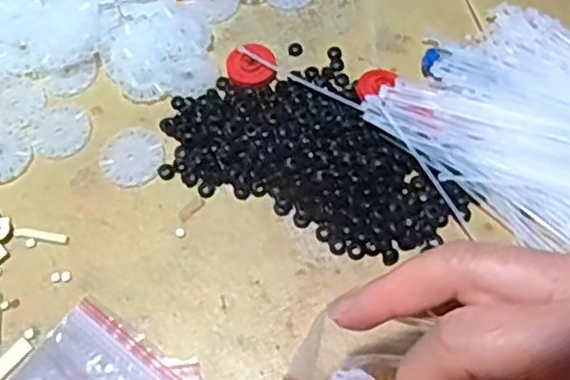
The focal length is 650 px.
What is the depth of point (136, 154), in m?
0.41
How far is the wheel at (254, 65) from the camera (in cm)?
43.1
